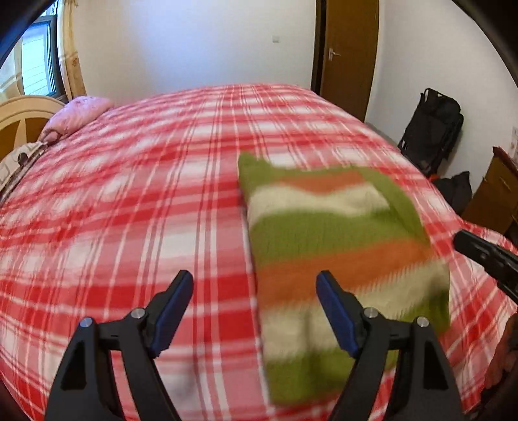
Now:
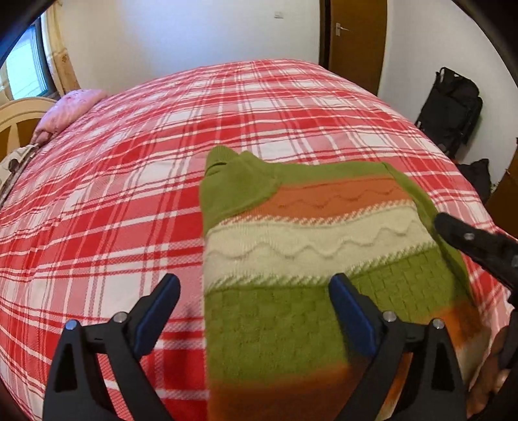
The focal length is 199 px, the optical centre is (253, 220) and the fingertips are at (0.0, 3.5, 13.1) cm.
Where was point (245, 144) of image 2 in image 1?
[259, 157]
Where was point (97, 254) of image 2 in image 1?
[151, 226]
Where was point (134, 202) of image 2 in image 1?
[180, 190]
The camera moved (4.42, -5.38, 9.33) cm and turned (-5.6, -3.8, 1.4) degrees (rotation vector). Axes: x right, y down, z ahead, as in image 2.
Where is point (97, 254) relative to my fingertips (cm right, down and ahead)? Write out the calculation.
Same point in image 1: (151, 226)
Lens distortion: too large to triangulate
Estimated depth ≈ 16.1 cm
Right of the camera ≈ -16.6 cm
Down from the camera ≈ 3.6 cm
From the fingertips = (right, down, depth) − fingertips = (-16.6, 3.6, 16.1) − (0.0, 3.5, 13.1) = (-16.6, 0.1, 3.0) cm
Between the fingers? no
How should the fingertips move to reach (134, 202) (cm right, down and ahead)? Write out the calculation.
Same point in image 1: (180, 190)
Lens distortion: too large to triangulate
Estimated depth ≈ 20.4 cm
Right of the camera ≈ -14.0 cm
Down from the camera ≈ -2.2 cm
From the fingertips = (right, down, depth) − fingertips = (-14.0, -2.2, 20.4) − (0.0, 3.5, 13.1) = (-14.0, -5.7, 7.3) cm
Between the fingers? no
